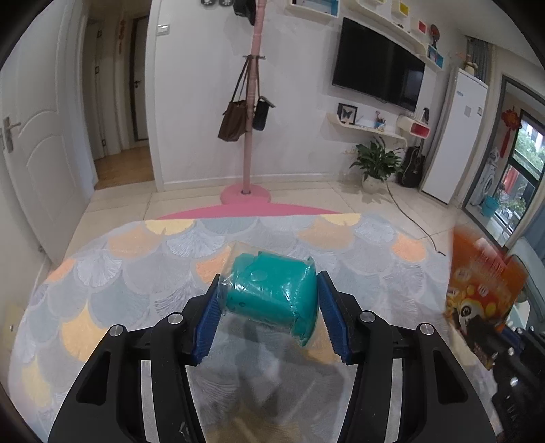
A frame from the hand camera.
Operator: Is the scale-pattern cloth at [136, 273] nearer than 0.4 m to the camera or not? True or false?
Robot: True
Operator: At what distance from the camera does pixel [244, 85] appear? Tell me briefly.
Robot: 1.064 m from the camera.
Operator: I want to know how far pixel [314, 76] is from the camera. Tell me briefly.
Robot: Roughly 1.251 m.
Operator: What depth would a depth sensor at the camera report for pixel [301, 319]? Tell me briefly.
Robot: Roughly 0.099 m from the viewpoint.
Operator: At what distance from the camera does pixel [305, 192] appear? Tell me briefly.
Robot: It's 1.707 m away.
